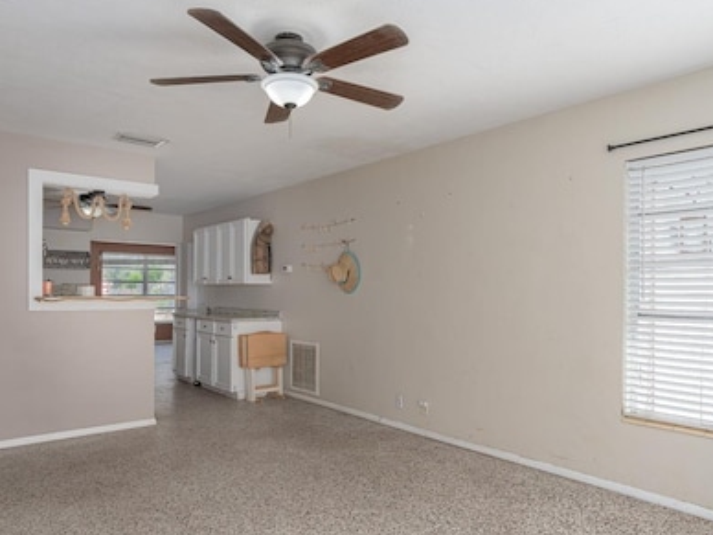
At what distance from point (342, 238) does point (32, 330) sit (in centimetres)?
292

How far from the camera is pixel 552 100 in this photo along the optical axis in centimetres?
352

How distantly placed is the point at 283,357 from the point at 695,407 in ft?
14.5

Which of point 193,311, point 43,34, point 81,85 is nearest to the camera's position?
point 43,34

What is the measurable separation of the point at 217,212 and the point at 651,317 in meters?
6.35

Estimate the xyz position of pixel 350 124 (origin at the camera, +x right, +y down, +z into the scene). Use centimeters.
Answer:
(-4, -109, 411)

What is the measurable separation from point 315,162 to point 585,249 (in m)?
2.84

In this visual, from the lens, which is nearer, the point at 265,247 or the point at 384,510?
the point at 384,510

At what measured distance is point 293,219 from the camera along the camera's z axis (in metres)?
6.44

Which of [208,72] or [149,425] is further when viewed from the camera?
[149,425]

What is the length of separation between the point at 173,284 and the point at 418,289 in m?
6.28

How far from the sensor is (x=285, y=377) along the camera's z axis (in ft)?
21.2

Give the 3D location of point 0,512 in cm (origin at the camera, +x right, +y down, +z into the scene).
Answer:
(-204, 141, 309)

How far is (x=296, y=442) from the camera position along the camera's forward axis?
14.7ft

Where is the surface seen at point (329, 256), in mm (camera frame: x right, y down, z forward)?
(-282, -111, 5839)

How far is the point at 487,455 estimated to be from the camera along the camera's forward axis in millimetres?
4039

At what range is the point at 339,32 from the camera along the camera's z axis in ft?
8.71

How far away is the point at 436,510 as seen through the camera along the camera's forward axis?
303cm

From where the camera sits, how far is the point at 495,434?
4.03 metres

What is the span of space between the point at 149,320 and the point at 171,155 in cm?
157

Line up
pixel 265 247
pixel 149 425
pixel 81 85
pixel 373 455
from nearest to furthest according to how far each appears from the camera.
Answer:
pixel 81 85 < pixel 373 455 < pixel 149 425 < pixel 265 247

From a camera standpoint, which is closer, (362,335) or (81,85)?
(81,85)

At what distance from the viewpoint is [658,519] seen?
9.32 ft
